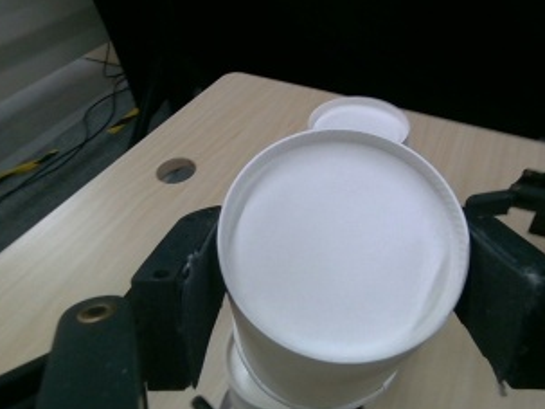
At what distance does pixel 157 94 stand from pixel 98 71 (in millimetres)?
656

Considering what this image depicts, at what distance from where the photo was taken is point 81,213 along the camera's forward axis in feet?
1.498

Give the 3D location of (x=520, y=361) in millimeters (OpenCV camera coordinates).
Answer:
(46, 29, 69)

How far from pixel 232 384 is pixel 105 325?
0.451ft

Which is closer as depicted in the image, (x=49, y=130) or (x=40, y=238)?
(x=40, y=238)

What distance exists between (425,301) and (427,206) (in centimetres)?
2.2

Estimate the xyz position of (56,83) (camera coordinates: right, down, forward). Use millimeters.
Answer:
(-961, -539, 1807)

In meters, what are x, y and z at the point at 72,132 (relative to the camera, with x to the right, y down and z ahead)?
(-0.884, -0.320, 1.794)

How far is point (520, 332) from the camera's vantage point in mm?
67

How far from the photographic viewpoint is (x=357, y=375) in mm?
78

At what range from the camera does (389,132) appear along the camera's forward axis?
19.8 centimetres

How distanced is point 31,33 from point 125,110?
0.491 metres

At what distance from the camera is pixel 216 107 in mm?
596

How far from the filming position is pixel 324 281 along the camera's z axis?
0.266 ft

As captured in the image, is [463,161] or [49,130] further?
[49,130]

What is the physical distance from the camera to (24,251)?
1.381ft

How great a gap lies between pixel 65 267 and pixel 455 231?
1.339 feet

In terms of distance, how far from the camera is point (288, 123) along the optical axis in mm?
555

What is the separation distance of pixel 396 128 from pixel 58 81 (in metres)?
1.974

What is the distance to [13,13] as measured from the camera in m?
1.408

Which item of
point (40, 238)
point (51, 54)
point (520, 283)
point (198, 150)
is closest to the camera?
point (520, 283)

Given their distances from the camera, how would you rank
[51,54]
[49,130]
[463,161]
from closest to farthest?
[463,161]
[51,54]
[49,130]

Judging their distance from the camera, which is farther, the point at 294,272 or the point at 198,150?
the point at 198,150
